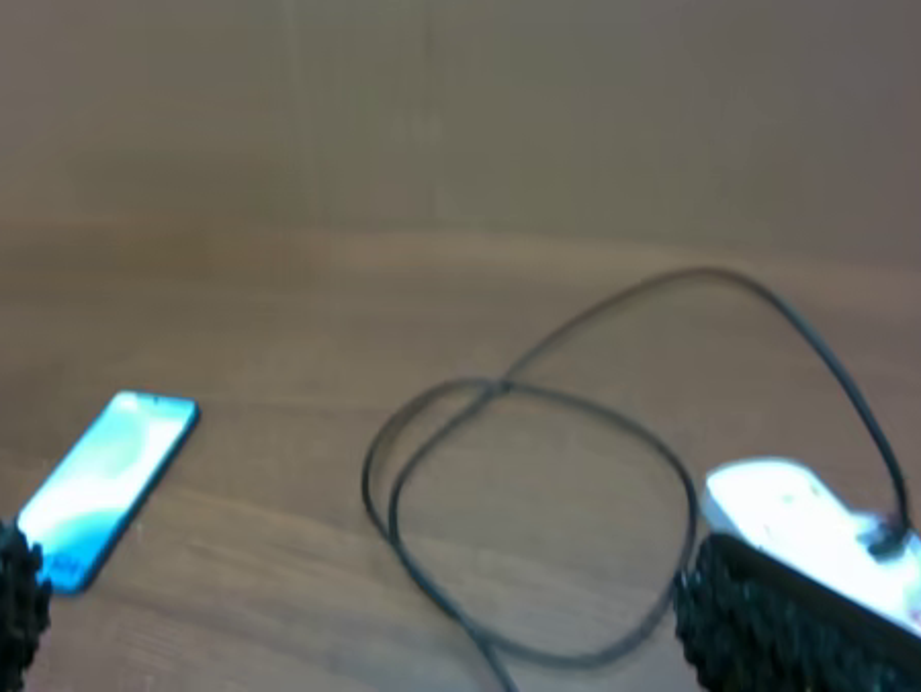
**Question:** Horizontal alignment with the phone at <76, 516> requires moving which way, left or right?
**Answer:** Left.

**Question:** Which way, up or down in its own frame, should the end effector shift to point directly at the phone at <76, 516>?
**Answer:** Down.

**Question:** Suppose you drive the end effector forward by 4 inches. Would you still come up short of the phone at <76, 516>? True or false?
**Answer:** True.

